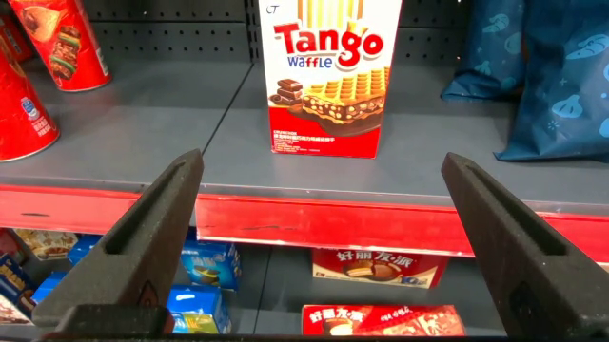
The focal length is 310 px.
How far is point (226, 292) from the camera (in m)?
0.640
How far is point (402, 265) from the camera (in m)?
0.615
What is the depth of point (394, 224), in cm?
25.9
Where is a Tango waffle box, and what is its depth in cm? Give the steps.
Position in the image: (327, 77)
Endpoints: (265, 79), (388, 79)
Size in pixels = 388 − 265 = 123 px
Physical size ≈ 10.8 cm
Distance = focal length × physical size / size in pixels = 310 × 10.8 / 123 = 27.2 cm
